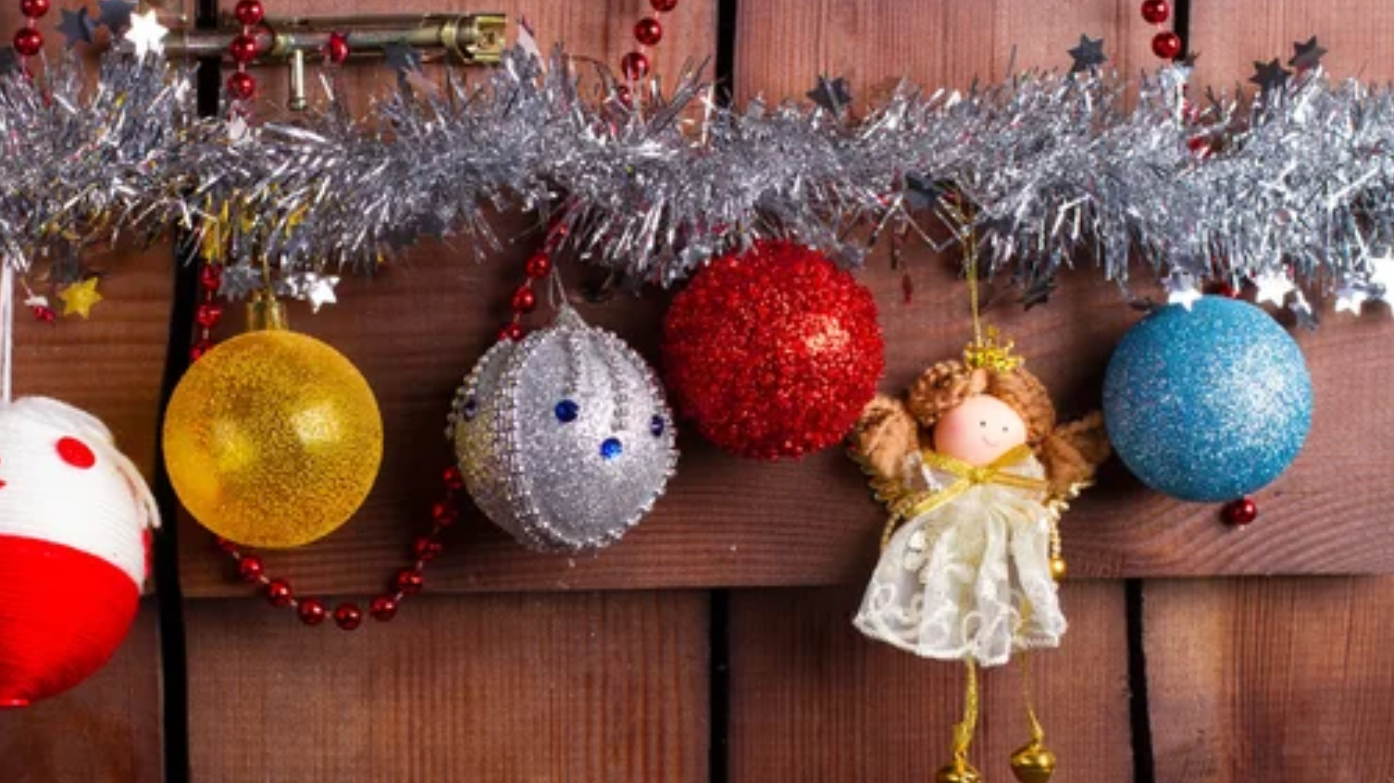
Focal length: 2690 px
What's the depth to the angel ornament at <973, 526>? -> 77.7 cm.
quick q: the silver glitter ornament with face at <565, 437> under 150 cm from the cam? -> Yep.
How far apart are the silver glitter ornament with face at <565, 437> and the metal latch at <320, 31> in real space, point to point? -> 14.5 cm.
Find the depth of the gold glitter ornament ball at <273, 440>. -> 72.5 cm.
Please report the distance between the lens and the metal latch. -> 77.7 cm.
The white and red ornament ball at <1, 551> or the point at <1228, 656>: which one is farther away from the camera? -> The point at <1228, 656>.
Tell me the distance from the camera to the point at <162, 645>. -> 81.6 cm.
